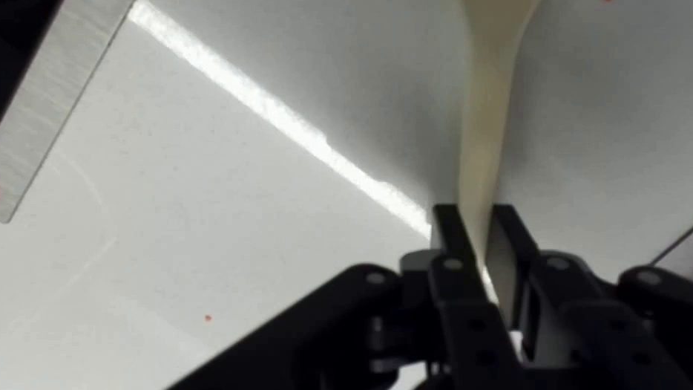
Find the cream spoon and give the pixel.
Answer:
[491, 75]

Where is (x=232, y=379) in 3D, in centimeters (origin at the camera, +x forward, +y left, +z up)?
(9.1, 1.9, -3.0)

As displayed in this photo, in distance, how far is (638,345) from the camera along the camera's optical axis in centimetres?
9.0

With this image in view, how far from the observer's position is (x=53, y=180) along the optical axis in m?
0.19

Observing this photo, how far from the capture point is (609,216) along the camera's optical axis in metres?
0.17

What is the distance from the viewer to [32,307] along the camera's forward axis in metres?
0.21

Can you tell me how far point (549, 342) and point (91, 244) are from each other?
0.15 meters

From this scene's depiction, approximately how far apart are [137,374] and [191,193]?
84 millimetres

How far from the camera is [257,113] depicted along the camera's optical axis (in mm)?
169

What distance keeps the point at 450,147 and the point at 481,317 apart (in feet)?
0.26

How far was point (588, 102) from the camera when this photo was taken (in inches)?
6.24

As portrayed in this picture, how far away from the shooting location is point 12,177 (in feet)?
0.61

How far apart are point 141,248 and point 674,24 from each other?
18.2 centimetres

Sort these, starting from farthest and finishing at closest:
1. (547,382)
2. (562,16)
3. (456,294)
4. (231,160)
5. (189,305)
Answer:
(189,305), (231,160), (562,16), (456,294), (547,382)

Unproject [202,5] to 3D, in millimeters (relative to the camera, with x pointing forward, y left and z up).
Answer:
(158, 41, 55)

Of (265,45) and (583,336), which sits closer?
(583,336)

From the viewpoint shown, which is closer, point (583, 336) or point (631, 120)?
point (583, 336)

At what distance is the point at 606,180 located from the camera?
0.549ft
